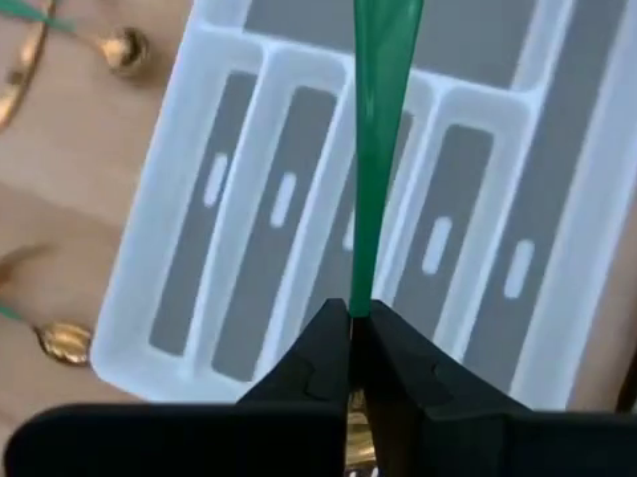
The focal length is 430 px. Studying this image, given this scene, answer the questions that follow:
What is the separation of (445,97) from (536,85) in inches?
2.62

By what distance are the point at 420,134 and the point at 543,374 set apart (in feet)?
0.565

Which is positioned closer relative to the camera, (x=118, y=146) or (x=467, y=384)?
(x=467, y=384)

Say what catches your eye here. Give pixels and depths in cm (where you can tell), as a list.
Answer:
- teal handle (353,294)
- tray (151,265): 32.4 cm

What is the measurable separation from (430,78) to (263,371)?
23.5 cm

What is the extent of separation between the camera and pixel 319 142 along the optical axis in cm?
31.9

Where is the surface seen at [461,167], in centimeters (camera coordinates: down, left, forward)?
(-5.1, -10.2, 30.7)

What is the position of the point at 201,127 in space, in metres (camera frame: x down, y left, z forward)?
(-0.086, 0.091, 0.332)

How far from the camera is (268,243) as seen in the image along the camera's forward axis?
1.070 feet

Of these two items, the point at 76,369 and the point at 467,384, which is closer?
the point at 467,384

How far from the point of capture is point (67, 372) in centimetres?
35.6

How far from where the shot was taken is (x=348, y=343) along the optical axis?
8.0cm

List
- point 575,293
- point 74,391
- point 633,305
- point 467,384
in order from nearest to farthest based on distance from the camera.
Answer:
point 467,384 < point 575,293 < point 633,305 < point 74,391

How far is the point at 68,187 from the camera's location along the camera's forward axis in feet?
1.196

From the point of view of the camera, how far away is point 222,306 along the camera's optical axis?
0.327 m

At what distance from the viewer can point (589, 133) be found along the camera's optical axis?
11.42 inches

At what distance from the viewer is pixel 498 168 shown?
0.982 ft

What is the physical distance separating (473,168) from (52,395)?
1.262ft
